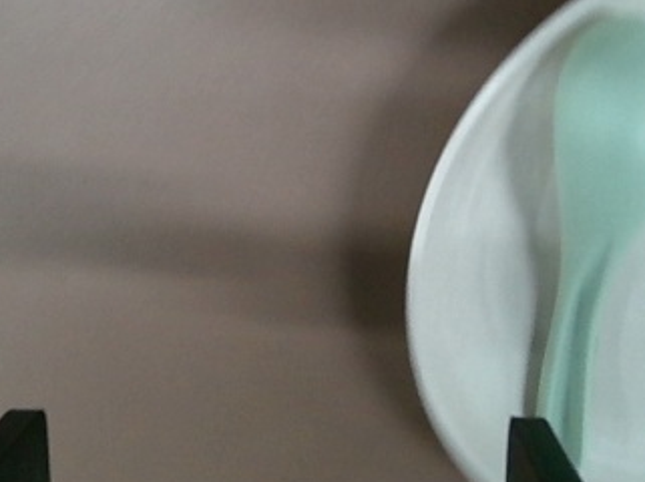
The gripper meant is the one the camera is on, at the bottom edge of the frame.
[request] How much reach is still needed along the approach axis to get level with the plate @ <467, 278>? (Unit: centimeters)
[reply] 8.5 centimeters
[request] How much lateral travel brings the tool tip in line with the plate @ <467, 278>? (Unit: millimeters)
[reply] right by 54 millimeters
